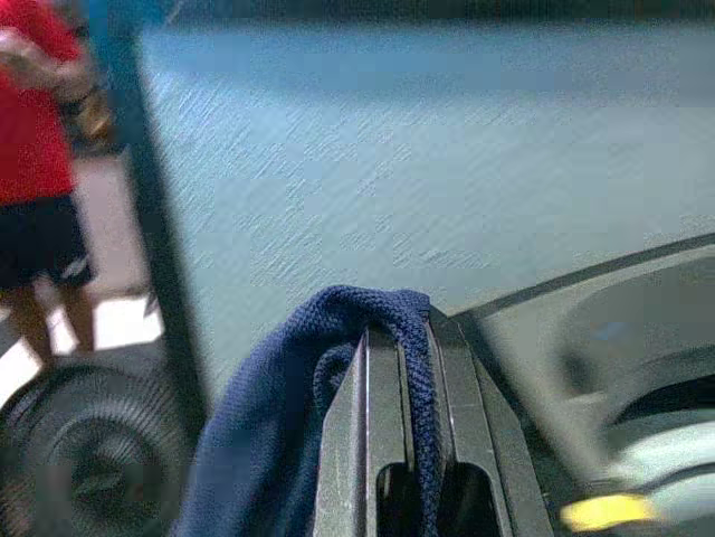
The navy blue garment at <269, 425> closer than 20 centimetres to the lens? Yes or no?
yes
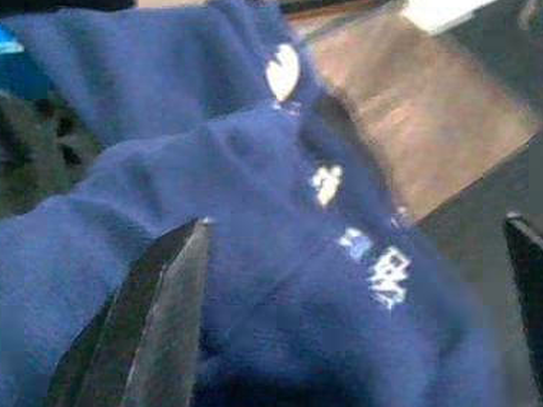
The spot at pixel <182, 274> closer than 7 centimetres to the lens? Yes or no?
no
